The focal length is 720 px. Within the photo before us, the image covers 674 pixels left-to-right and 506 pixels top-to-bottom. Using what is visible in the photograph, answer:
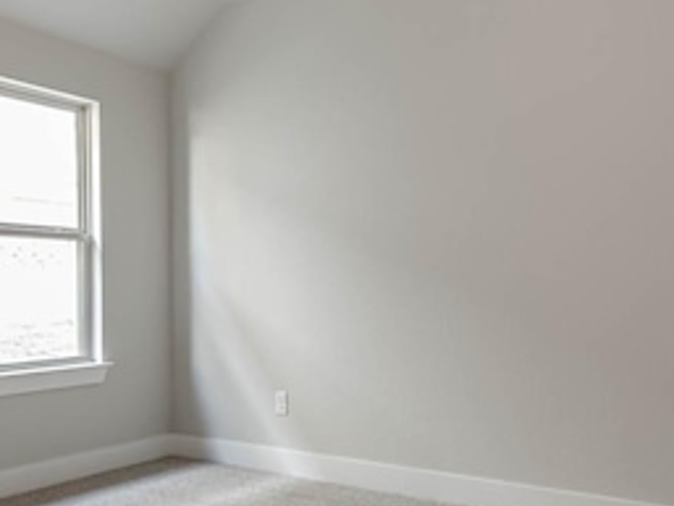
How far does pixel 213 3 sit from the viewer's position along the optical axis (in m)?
4.19

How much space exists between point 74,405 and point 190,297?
35.1 inches

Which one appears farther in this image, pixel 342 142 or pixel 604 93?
pixel 342 142

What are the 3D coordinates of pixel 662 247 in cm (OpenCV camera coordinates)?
(131, -2, 288)

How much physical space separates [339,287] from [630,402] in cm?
152

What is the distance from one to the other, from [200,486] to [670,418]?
7.47ft

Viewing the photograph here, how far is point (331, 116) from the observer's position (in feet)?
12.5

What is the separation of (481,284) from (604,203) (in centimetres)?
65

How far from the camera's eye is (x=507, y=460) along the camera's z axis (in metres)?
3.23

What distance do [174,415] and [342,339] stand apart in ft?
4.42

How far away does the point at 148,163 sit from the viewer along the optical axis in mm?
4355

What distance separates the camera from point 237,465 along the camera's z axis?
4096 mm

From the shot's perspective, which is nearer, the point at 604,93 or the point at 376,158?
the point at 604,93

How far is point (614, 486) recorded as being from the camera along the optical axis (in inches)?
116

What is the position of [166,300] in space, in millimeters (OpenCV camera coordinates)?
(-1034, 298, 4457)

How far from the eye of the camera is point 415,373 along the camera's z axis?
11.5 feet

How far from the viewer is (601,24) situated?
3046 mm

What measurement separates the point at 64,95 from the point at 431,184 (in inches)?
79.7

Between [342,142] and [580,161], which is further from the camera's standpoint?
[342,142]

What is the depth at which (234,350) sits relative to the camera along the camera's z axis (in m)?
4.16

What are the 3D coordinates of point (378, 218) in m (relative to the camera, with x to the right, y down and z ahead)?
(0.22, -0.16, 3.64)
